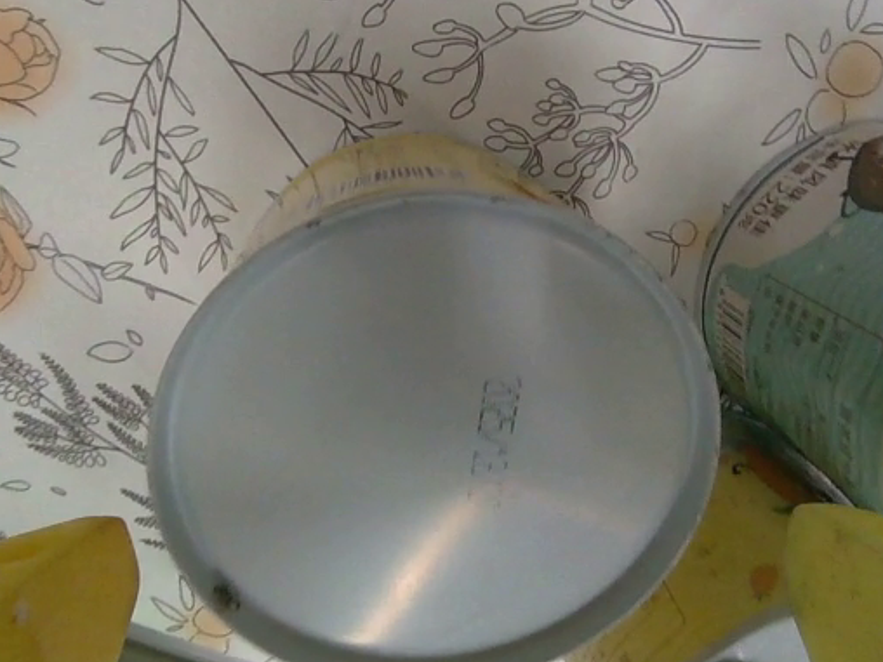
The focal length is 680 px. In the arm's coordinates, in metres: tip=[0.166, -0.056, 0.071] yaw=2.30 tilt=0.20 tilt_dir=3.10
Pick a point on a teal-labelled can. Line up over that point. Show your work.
Teal-labelled can: at (857, 331)
Where the gripper would land: (458, 544)
Error right in the image ≈ 0.067 m
Error up in the image ≈ 0.022 m
Image right, in the arm's axes = (cos(yaw), sin(yaw)) = (cos(2.30), sin(2.30)) = (-0.666, 0.746)
Image up, in the arm's axes = (-sin(yaw), cos(yaw)) = (-0.746, -0.666)
Move = error right × image right + error up × image up = 0.067 × (-0.666, 0.746) + 0.022 × (-0.746, -0.666) = (-0.061, 0.035) m
Target = tip + move = (0.166, -0.056) + (-0.061, 0.035) = (0.105, -0.021) m
Length of the move = √((-0.061)² + 0.035²) = 0.070 m
Lined up already (within 0.02 m)? 0.070 ≥ 0.02, so no
